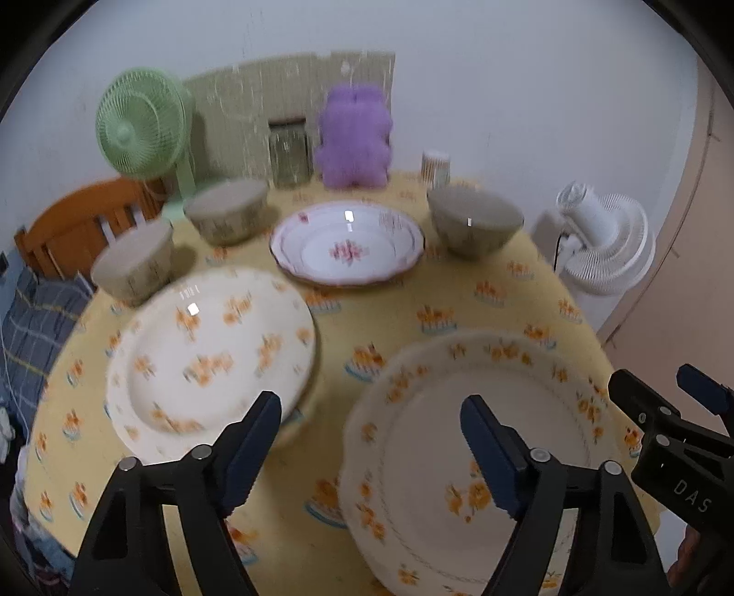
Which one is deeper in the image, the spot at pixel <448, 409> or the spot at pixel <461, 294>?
the spot at pixel <461, 294>
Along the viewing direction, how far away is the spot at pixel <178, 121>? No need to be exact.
0.26 m
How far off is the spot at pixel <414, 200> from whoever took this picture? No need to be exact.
0.45 m
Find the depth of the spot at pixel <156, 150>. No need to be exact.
0.28 m
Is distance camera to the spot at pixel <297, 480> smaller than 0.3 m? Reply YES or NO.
YES
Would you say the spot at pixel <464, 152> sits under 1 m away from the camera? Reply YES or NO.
YES
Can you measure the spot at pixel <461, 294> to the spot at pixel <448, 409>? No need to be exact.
0.14 m
